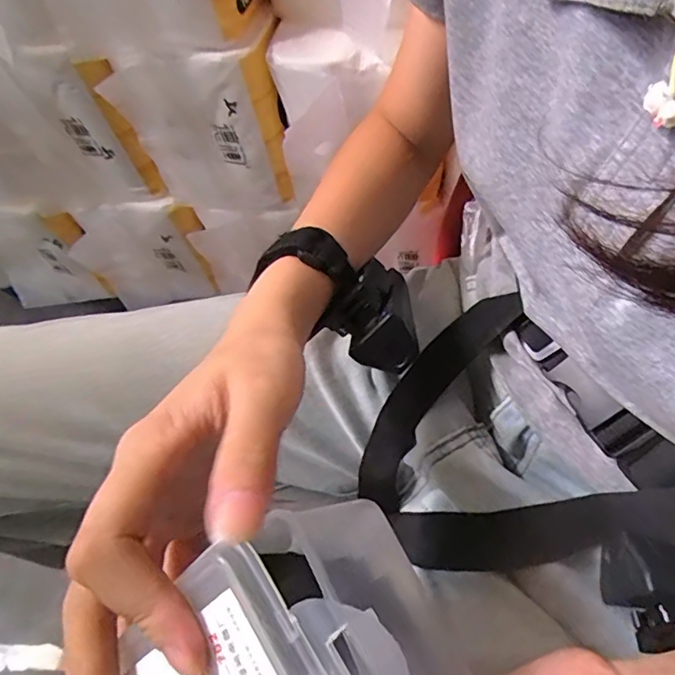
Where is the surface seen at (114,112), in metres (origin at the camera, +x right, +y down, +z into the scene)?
(-0.225, -0.230, 0.544)

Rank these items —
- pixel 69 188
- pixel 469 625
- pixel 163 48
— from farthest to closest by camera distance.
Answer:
1. pixel 69 188
2. pixel 163 48
3. pixel 469 625

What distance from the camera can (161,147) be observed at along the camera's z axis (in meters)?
0.570

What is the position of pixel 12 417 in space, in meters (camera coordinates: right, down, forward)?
(-0.192, 0.046, 0.337)

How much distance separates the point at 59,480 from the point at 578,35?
1.201ft

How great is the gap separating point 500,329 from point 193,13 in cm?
36.7

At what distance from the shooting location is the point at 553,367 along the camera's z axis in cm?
27.5

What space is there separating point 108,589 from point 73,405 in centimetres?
21.4

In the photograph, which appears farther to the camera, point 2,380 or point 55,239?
point 55,239

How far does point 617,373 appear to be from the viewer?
21.9cm

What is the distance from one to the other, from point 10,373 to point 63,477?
0.235ft

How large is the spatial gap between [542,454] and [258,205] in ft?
1.487

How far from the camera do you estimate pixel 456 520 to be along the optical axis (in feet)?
1.009

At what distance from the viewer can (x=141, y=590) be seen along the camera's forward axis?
0.512ft

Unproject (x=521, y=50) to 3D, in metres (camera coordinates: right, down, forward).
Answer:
(0.079, -0.124, 0.213)

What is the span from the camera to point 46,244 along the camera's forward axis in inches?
29.34

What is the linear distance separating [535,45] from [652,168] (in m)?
0.076

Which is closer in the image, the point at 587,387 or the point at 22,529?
the point at 587,387

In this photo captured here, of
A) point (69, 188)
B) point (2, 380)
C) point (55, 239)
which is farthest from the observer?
point (55, 239)

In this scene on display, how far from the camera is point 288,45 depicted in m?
0.453

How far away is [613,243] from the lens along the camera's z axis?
0.649 ft

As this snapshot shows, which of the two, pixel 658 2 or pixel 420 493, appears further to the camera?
pixel 420 493

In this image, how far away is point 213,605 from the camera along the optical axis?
155 millimetres
